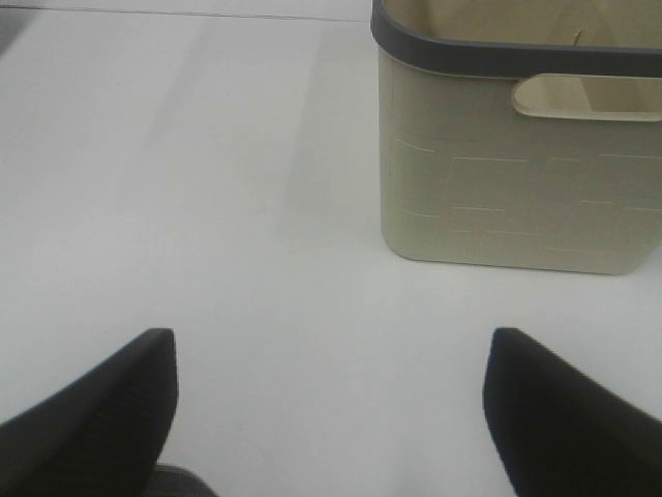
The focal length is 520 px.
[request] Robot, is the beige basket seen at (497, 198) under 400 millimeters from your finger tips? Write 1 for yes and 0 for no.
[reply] 1
